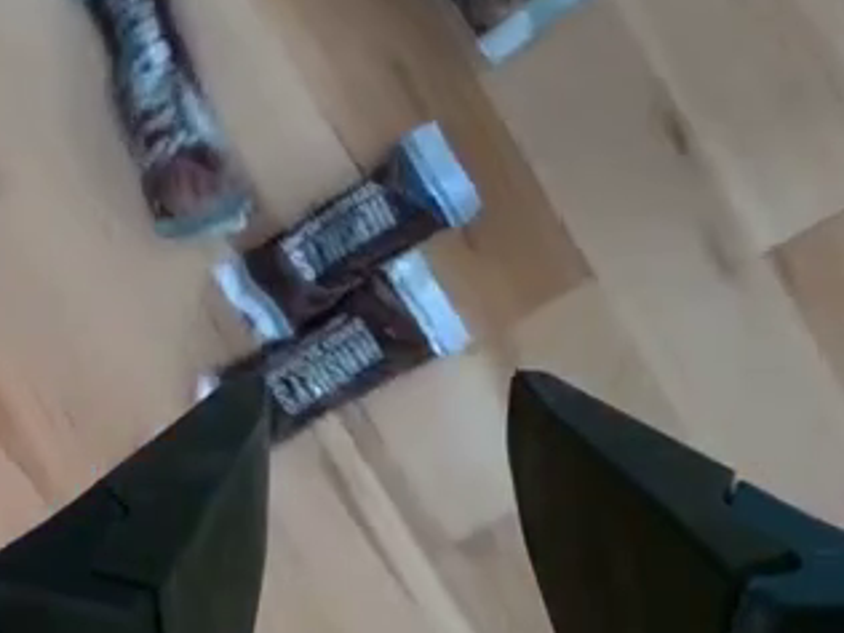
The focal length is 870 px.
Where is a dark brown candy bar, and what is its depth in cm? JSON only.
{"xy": [415, 201], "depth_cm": 24.2}
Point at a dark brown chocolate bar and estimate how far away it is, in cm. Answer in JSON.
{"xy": [188, 169], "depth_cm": 25.0}
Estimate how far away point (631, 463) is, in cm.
7.8
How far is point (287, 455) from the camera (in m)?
0.268
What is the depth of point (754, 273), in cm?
25.1
